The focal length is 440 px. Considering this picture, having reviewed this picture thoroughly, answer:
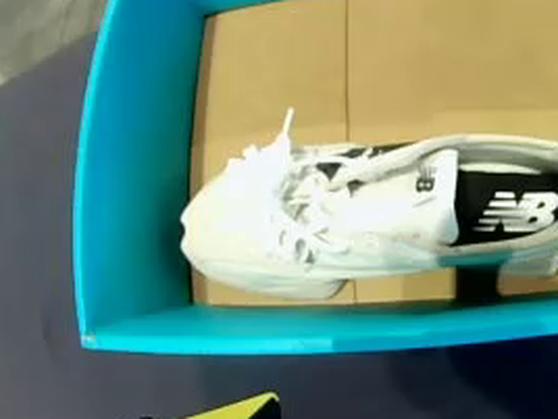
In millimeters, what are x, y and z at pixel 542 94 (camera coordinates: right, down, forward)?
(202, -97, 295)

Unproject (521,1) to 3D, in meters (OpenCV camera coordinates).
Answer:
(0.195, -0.191, 0.312)

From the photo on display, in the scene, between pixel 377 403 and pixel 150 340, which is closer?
pixel 150 340

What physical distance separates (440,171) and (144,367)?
0.322 metres

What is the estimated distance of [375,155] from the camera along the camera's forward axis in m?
0.243

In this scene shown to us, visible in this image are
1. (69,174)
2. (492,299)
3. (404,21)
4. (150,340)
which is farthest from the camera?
(69,174)

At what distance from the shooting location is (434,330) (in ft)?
0.575

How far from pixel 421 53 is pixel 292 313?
22.9 cm

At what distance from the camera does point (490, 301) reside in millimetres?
266

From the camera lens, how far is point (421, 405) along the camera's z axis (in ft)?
0.975

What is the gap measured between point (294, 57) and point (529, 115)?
0.205 meters

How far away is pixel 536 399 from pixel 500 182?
6.74 inches

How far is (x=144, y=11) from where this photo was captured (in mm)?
319

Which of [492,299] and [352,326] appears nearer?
[352,326]

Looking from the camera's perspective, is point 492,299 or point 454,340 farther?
point 492,299

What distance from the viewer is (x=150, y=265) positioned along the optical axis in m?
0.328

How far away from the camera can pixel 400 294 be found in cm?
31.3

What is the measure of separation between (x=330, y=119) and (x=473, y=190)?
13.5 centimetres

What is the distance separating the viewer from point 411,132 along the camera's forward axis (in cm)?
32.7

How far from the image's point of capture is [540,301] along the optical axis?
0.742 feet

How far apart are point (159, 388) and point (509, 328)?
323 millimetres

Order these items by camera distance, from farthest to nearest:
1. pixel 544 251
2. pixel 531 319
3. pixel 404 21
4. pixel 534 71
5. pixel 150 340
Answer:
pixel 404 21, pixel 534 71, pixel 150 340, pixel 544 251, pixel 531 319

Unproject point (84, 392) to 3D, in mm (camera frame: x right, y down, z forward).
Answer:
(-225, 180, 412)
